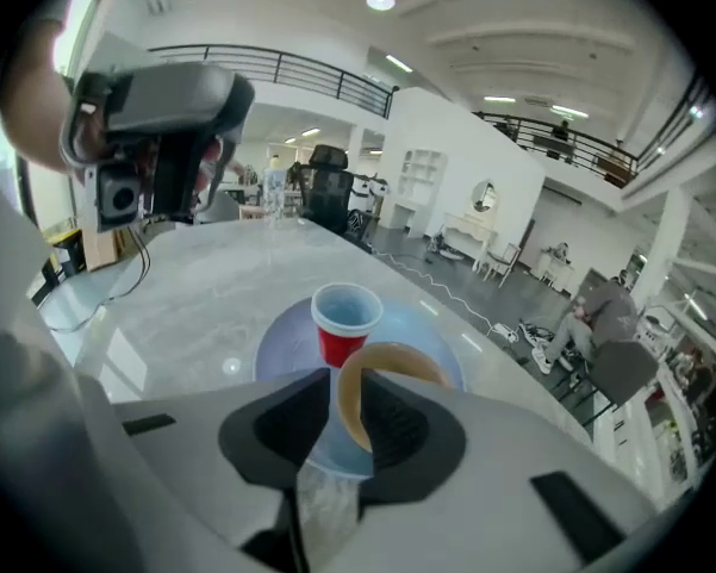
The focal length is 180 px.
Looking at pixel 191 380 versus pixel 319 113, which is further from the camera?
pixel 319 113

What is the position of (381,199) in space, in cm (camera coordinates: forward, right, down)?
(417.3, 60.8, -215.4)

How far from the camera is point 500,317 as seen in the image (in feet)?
5.945

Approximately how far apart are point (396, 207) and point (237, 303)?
13.865ft

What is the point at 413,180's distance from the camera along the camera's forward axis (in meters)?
3.709

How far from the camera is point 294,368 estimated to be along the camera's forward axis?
0.197m

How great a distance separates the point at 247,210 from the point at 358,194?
3358mm

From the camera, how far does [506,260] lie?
2.662 meters

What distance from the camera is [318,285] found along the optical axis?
0.360m

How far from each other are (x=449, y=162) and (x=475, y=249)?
188.0 centimetres

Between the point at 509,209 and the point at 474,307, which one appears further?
the point at 509,209

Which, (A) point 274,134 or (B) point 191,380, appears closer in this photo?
(B) point 191,380

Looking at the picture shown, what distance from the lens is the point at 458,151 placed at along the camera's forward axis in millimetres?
2850

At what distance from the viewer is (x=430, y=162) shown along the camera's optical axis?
326.3 centimetres

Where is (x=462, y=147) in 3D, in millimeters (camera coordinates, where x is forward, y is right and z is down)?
(2740, 2121, -2731)

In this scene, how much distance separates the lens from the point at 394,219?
408.3cm

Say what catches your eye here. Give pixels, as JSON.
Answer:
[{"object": "small tan-brown round bowl", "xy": [392, 363]}]

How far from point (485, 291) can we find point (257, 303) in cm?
284.2
